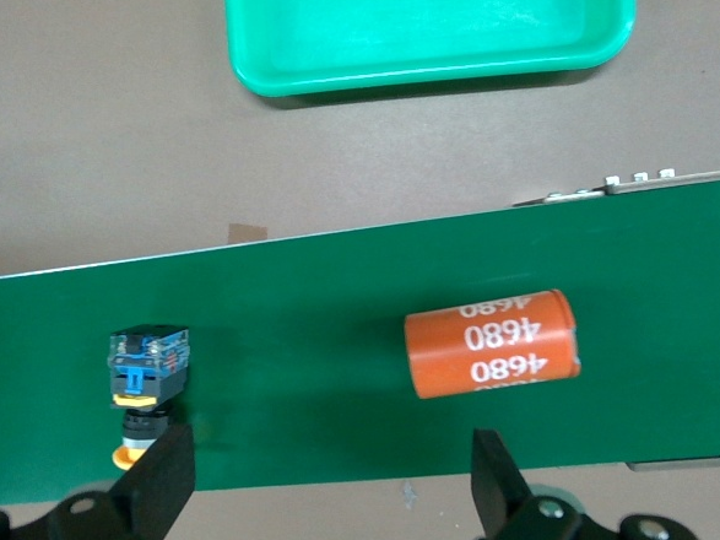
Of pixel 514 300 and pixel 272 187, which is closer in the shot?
pixel 514 300

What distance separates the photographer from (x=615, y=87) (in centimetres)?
30.5

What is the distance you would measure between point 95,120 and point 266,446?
267 millimetres

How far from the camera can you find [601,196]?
249 millimetres

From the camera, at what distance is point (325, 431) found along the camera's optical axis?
278 millimetres

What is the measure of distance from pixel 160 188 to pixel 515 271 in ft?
0.85

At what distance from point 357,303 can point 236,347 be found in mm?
77

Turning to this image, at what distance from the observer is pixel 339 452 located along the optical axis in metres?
0.28

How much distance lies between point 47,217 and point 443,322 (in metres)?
0.32

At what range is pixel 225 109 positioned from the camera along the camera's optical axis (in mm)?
340

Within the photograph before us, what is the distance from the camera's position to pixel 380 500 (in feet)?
1.17

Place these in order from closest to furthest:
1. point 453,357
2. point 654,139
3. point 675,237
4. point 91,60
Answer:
point 453,357 < point 675,237 < point 654,139 < point 91,60

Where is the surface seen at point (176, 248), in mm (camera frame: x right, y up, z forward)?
(-137, 16, 356)

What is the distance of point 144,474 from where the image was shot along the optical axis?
0.397ft

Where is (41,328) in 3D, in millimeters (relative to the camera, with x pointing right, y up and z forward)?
(-196, -36, 293)

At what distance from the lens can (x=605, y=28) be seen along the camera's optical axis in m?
0.29

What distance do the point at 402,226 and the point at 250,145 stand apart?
0.14 meters

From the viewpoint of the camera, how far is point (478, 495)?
0.14 m

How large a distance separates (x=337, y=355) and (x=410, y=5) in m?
0.23

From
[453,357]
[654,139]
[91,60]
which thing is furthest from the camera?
[91,60]

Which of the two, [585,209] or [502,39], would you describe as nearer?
[585,209]

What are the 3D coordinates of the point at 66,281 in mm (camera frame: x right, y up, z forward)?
(-177, -7, 288)

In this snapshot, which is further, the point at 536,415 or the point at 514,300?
the point at 536,415
